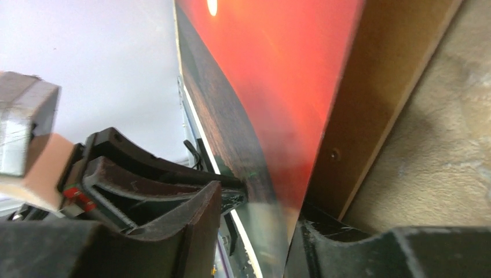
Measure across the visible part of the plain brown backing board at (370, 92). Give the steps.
Physical size ≈ 2.2 cm
Edge pixels: (342, 77), (401, 110)
Apparent size = √((401 - 342)² + (110 - 77)²) = 68 px
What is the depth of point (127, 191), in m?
0.16
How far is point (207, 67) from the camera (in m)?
0.27
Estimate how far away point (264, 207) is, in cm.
18.5
